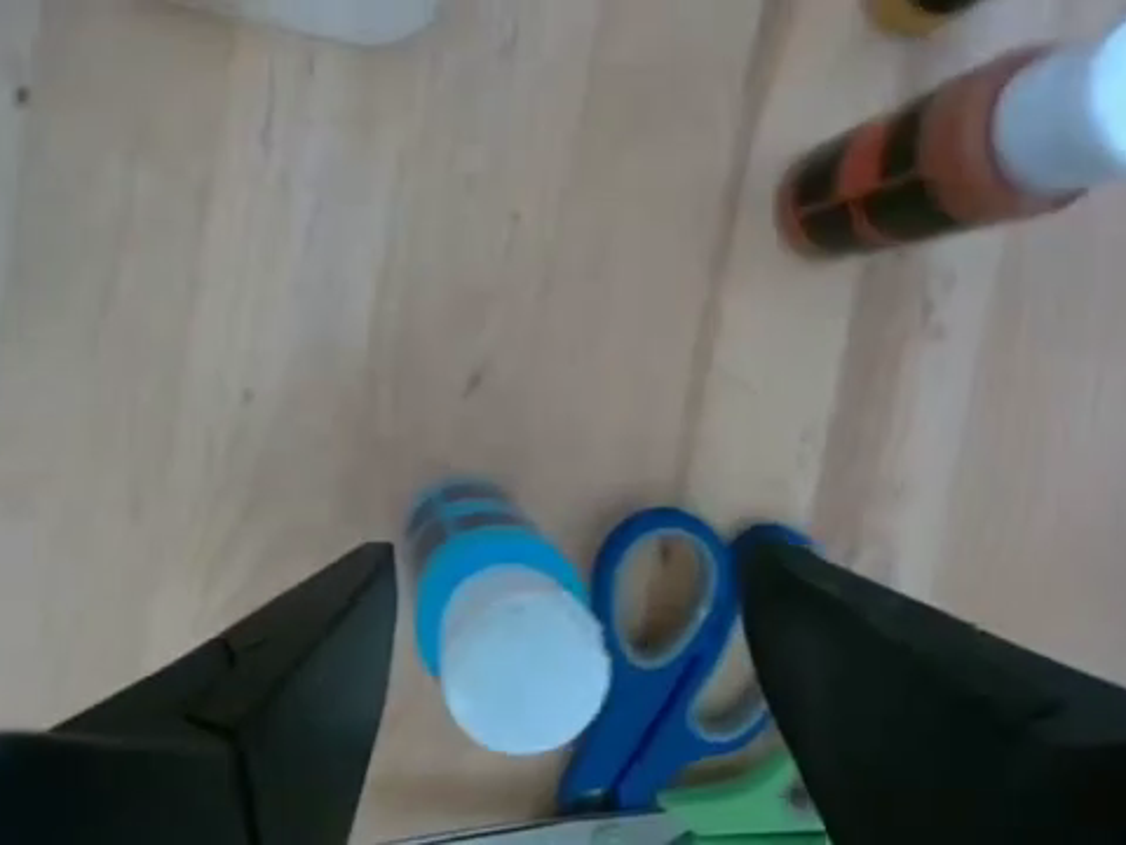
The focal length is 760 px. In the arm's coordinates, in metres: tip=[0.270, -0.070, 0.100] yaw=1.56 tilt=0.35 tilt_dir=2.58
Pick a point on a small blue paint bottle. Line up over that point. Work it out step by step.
Small blue paint bottle: pixel (505, 623)
Where the gripper would land: (489, 501)
Error right in the picture ≈ -0.006 m (as if seen from straight overhead; perspective puts the point's pixel right of the landing spot)
Error up in the picture ≈ -0.013 m
Picture right, in the arm's axes = (cos(yaw), sin(yaw)) = (cos(1.56), sin(1.56)) = (0.011, 1.000)
Picture up, in the arm's axes = (-sin(yaw), cos(yaw)) = (-1.000, 0.011)
Move = error right · picture right + error up · picture up = -0.006 · (0.011, 1.000) + (-0.013) · (-1.000, 0.011) = (0.013, -0.006) m
Goal = tip + move = (0.270, -0.070) + (0.013, -0.006) = (0.283, -0.076) m
Length of the move = √(0.013² + (-0.006)²) = 0.014 m
Already lined up (within 0.02 m)? 0.014 < 0.02, so yes
